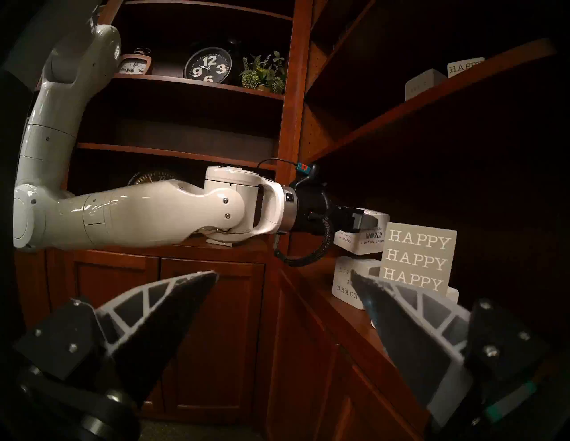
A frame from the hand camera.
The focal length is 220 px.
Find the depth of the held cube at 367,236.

About 38.7 centimeters.

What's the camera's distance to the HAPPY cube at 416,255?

About 22.9 centimeters.

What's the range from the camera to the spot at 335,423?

About 26.6 centimeters.

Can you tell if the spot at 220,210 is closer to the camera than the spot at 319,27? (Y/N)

Y.

